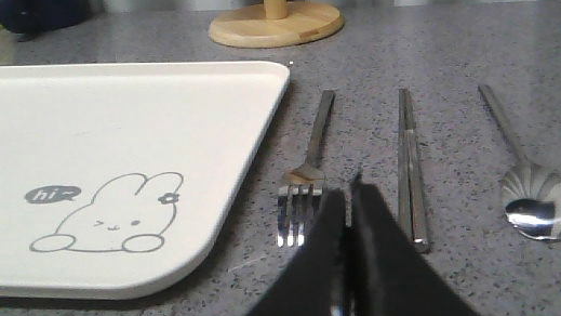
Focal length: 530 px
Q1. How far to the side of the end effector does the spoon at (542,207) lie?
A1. right 95 millimetres

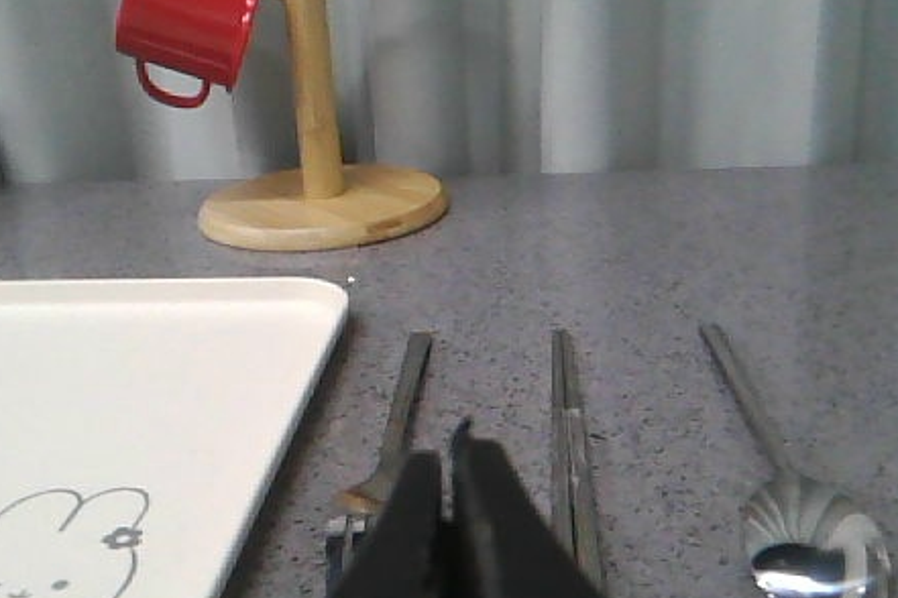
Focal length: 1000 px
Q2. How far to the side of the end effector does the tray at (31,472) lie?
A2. left 141 millimetres

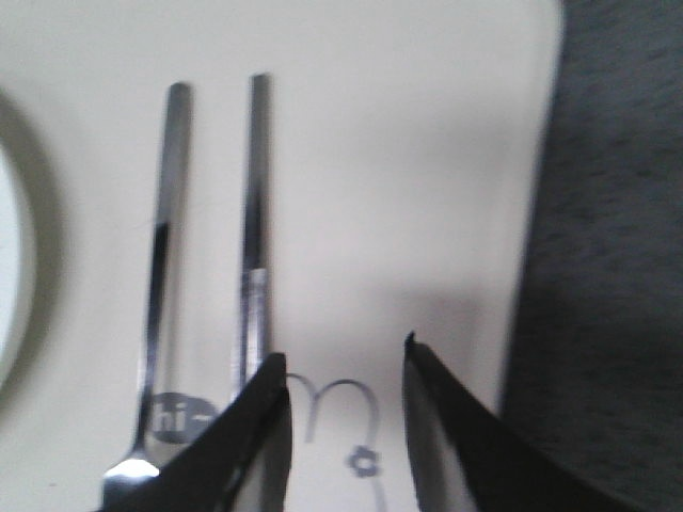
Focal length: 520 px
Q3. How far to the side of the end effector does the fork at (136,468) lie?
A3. left 78 millimetres

